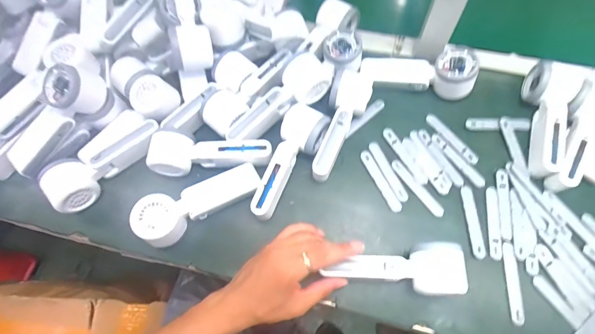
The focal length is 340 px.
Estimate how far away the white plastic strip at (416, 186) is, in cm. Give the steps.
Opposite edges: (392, 162), (442, 216)
True span ≈ 10.2 cm
Apparent span = √((442 − 392)² + (216 − 162)²) = 74 px
Depth = focal length × true span ÷ apparent span = 340 × 10.2 ÷ 74 = 46.9 cm
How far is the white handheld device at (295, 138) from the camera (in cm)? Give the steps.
Opposite edges: (310, 106), (261, 220)
True span ≈ 16.9 cm
Apparent span = √((310 − 261)² + (220 − 106)²) = 124 px
Depth = focal length × true span ÷ apparent span = 340 × 16.9 ÷ 124 = 46.3 cm
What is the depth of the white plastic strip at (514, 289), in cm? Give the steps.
Opposite edges: (507, 242), (519, 326)
True span ≈ 10.2 cm
Apparent span = √((519 − 507)² + (326 − 242)²) = 85 px
Depth = focal length × true span ÷ apparent span = 340 × 10.2 ÷ 85 = 40.8 cm
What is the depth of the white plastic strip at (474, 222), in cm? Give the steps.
Opposite edges: (465, 185), (480, 259)
True span ≈ 9.9 cm
Apparent span = √((480 − 465)² + (259 − 185)²) = 76 px
Depth = focal length × true span ÷ apparent span = 340 × 9.9 ÷ 76 = 44.3 cm
